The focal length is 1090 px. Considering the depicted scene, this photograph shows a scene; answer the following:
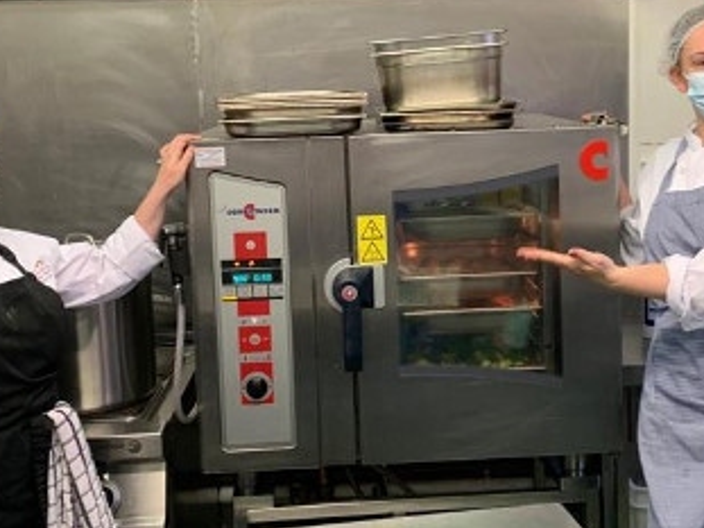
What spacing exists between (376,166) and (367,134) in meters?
0.07

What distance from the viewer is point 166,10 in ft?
9.95

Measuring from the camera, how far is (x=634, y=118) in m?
3.13

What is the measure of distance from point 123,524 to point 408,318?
30.0 inches

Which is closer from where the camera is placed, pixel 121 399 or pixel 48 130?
pixel 121 399

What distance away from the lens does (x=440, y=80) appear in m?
2.41

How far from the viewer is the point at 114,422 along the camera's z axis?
2.43 metres

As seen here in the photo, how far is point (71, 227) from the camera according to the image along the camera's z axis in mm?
3125

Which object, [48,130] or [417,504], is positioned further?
[48,130]

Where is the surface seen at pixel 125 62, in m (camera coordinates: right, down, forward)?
(-0.63, -0.56, 3.06)

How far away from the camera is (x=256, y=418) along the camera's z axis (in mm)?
2456

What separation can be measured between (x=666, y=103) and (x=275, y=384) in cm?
148

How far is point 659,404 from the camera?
92.3 inches

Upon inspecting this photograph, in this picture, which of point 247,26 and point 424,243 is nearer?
point 424,243

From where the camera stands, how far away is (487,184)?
2.40 meters

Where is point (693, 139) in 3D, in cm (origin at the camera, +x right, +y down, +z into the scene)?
(75, -27, 236)

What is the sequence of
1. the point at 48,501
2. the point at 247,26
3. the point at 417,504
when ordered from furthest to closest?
1. the point at 247,26
2. the point at 417,504
3. the point at 48,501

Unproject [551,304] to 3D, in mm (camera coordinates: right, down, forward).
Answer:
(459, 93, 2501)

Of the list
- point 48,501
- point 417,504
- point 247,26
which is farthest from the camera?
point 247,26

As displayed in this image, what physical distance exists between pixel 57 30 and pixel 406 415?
4.85 ft

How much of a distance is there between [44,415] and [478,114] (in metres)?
1.10

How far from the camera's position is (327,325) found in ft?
7.96

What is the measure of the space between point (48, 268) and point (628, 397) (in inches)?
57.6
